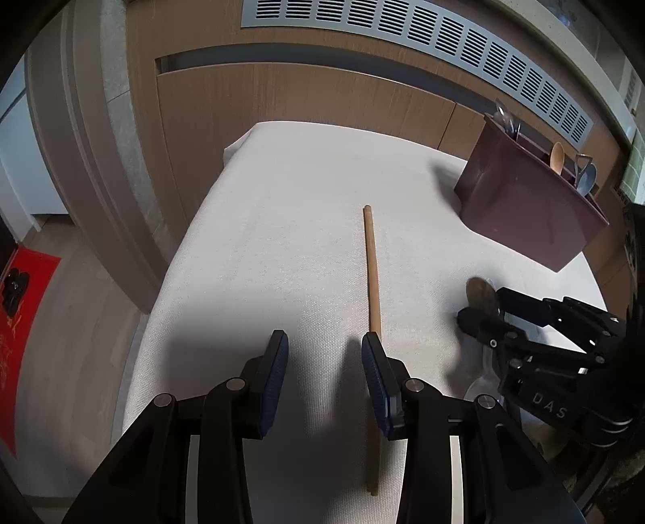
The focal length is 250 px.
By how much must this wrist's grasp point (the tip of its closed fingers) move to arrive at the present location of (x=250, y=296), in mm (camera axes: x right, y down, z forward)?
(-43, -20, 12)

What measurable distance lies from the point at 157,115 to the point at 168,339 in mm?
376

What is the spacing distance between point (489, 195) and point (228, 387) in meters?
0.24

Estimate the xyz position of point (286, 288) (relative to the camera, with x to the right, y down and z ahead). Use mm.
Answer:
(-23, 10, 149)

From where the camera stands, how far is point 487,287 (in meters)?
0.17

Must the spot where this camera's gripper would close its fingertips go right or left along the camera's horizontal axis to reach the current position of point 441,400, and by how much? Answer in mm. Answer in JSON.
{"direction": "right", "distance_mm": 40}

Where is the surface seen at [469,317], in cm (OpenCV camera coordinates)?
(9.7, 3.0, 14.3)

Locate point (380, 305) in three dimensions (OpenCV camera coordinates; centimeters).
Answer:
(3.5, 2.1, 15.2)

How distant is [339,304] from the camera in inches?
5.82

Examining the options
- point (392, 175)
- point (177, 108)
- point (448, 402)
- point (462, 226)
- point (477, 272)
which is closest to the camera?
point (448, 402)

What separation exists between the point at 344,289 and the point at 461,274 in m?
0.10

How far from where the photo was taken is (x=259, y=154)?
9.25 inches

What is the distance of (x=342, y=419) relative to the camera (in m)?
0.11

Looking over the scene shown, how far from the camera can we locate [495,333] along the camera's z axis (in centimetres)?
11.5

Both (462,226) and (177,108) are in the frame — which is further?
(177,108)

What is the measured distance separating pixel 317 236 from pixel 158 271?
1.504ft

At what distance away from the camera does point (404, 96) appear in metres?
0.26

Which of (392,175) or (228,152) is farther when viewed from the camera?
(228,152)

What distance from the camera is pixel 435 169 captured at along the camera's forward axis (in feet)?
0.90

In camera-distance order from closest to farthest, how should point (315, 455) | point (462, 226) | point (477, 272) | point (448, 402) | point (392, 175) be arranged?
point (448, 402) < point (315, 455) < point (477, 272) < point (462, 226) < point (392, 175)

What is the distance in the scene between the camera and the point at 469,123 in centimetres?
26.9

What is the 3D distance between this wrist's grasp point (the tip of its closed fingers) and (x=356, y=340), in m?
0.02

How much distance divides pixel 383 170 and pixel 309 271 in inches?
6.28

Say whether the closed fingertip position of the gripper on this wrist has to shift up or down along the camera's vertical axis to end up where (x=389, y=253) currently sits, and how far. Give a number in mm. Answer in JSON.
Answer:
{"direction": "up", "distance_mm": 49}

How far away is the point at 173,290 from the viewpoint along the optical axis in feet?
0.45

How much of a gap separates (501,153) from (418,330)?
16.3 centimetres

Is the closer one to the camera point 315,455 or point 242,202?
point 315,455
